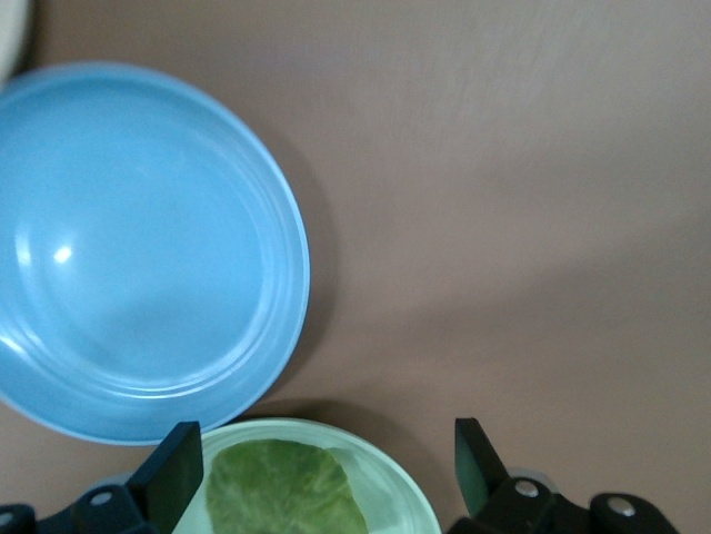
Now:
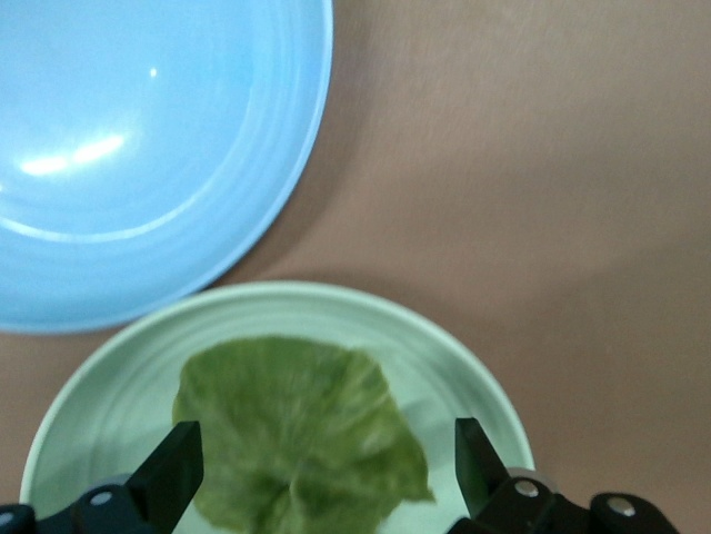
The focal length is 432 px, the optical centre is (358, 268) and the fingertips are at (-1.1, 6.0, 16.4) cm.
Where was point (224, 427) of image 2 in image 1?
[239, 502]
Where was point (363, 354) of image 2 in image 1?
[332, 454]
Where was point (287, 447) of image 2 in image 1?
[280, 516]
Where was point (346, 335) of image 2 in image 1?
[321, 440]
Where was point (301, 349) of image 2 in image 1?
[291, 450]
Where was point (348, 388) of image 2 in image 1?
[320, 478]
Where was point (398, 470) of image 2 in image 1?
out of view
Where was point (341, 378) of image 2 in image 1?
[317, 471]
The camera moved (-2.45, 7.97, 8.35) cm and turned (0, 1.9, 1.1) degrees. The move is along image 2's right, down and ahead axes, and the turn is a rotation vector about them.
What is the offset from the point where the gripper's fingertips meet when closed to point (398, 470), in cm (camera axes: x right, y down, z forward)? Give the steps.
In image 1: out of view, so can't triangulate
Estimated depth ≈ 16.4 cm
Right of the camera = (x - centre x) * depth / focal length = (398 - 358) * 16.4 / 432 = 1.5 cm
Down from the camera = (y - centre y) * depth / focal length = (470 - 268) * 16.4 / 432 = 7.7 cm
Offset = (right, down, depth) - fingertips = (1.5, 7.7, 16.4) - (-1.1, 6.0, 16.4) = (2.6, 1.7, 0.0) cm
Between the fingers? maybe
